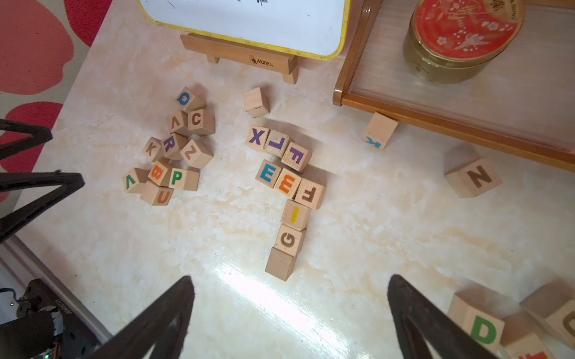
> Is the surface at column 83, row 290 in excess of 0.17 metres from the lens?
yep
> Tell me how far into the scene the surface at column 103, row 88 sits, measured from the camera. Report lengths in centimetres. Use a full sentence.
The estimated depth of the surface at column 103, row 88 from the camera is 42.8 centimetres.
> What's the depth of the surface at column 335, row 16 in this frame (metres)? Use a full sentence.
The surface at column 335, row 16 has a depth from the camera of 0.217 metres.
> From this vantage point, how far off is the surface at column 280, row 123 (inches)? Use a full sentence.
From where the picture was taken, the surface at column 280, row 123 is about 12.3 inches away.
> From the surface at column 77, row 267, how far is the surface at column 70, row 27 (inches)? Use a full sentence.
A string stretched from the surface at column 77, row 267 to the surface at column 70, row 27 would measure 19.2 inches.
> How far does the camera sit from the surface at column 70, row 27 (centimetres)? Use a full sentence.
The depth of the surface at column 70, row 27 is 45.5 centimetres.
